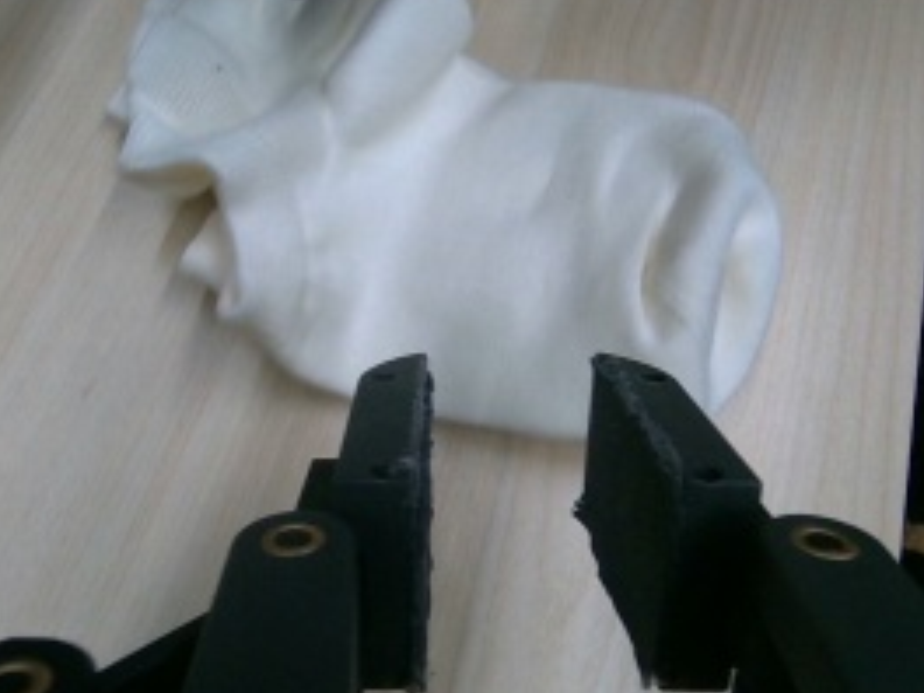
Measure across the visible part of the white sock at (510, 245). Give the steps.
Actual span ≈ 15.1 cm
Edges: (138, 45), (742, 370)
Apparent span = √((742 − 138)² + (370 − 45)²) = 686 px
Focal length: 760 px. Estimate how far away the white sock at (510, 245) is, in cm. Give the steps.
Depth = focal length × actual span ÷ apparent span = 760 × 15.1 ÷ 686 = 16.7 cm
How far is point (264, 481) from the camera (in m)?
0.149
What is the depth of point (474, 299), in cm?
16.6
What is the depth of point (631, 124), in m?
0.184
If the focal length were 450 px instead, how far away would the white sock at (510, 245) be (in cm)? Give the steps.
Depth = focal length × actual span ÷ apparent span = 450 × 15.1 ÷ 686 = 9.9 cm
